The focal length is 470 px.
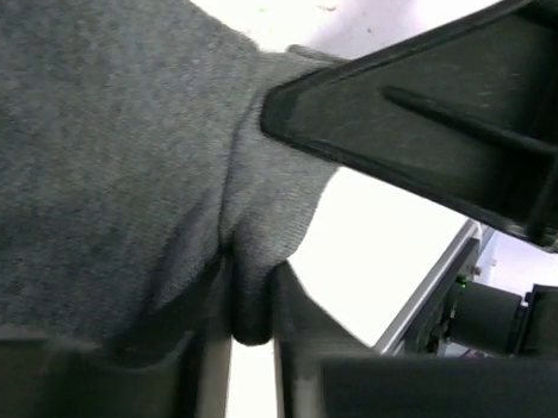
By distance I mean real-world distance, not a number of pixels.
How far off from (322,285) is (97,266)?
0.139 m

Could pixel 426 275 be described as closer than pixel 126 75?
No

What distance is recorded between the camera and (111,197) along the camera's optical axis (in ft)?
0.353

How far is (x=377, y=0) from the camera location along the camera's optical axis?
0.212m

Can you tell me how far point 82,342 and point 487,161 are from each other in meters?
0.117

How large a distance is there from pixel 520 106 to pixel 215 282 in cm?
9.5

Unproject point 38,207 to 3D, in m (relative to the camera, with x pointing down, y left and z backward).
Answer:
(0.000, 0.049, -0.095)

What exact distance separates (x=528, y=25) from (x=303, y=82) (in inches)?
2.44

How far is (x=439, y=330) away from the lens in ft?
1.389

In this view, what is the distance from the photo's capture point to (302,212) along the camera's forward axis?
0.140 m

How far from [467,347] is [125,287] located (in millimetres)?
398

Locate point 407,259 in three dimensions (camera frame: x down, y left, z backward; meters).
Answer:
(0.036, -0.093, -0.341)

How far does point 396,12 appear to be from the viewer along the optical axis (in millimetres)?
231

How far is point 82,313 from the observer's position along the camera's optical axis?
0.363ft

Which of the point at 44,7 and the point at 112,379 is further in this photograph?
the point at 44,7

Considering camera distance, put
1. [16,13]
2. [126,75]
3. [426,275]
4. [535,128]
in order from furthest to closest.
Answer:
[426,275]
[535,128]
[126,75]
[16,13]

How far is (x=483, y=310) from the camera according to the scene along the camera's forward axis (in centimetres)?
41.9

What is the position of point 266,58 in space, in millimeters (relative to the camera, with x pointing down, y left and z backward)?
(-47, 4, -145)

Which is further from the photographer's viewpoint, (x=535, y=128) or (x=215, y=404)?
(x=535, y=128)

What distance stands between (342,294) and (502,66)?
155 mm

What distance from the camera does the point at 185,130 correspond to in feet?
0.401

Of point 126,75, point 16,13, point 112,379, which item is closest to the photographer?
point 112,379

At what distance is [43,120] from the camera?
91 mm
